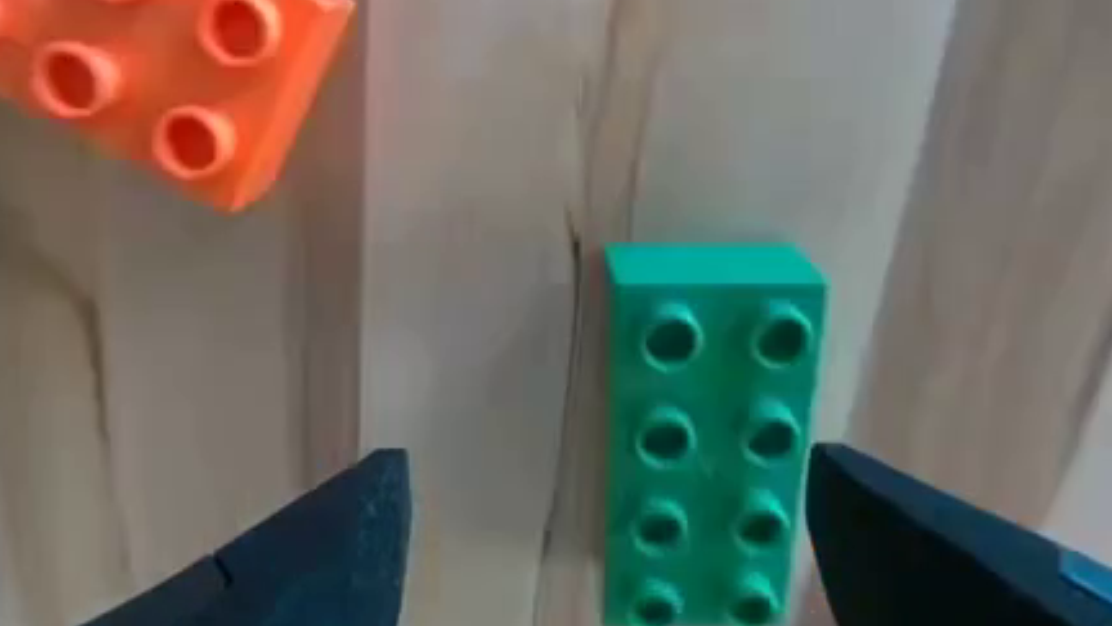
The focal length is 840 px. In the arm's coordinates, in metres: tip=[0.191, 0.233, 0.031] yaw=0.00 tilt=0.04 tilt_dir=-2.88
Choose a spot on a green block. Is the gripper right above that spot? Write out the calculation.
Green block: at (711, 470)
Going straight down, the gripper lands at: (612, 404)
Gap right in the picture ≈ 0.016 m
Gap up in the picture ≈ -0.012 m
Picture right, in the arm's axes = (cos(yaw), sin(yaw)) = (cos(0.00), sin(0.00)) = (1.000, 0.000)
Picture up, in the arm's axes = (-sin(yaw), cos(yaw)) = (0.000, 1.000)
Move = gap right × picture right + gap up × picture up = 0.016 × (1.000, 0.000) + (-0.012) × (0.000, 1.000) = (0.016, -0.012) m
Goal = tip + move = (0.191, 0.233) + (0.016, -0.012) = (0.207, 0.221) m
Length of the move = √(0.016² + (-0.012)²) = 0.02000 m
Lined up (within 0.02 m)? 0.02000 ≥ 0.02, so no
